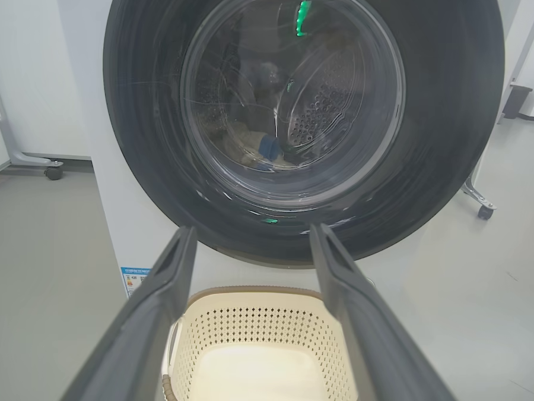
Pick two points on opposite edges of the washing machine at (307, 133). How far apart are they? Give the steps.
Real size ≈ 53.4 cm
Opposite edges: (86, 133), (490, 133)
Size in pixels = 490 − 86 = 404 px
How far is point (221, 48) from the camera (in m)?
0.402
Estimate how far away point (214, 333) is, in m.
0.545
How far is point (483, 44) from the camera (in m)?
0.300
